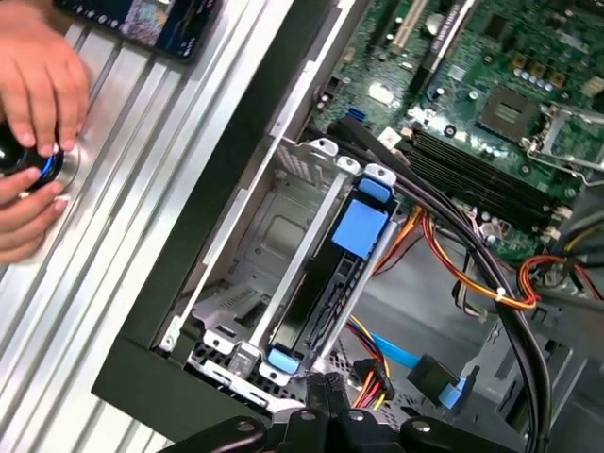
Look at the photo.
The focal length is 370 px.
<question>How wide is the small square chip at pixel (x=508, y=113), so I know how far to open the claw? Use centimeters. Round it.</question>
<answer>4cm.</answer>
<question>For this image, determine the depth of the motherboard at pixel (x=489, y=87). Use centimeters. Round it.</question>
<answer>33cm.</answer>
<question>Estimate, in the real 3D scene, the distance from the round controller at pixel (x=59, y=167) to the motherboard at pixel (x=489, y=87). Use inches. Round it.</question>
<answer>16in.</answer>
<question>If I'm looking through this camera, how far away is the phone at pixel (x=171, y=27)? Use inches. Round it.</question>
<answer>14in.</answer>
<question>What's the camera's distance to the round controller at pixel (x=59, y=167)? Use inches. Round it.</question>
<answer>14in.</answer>
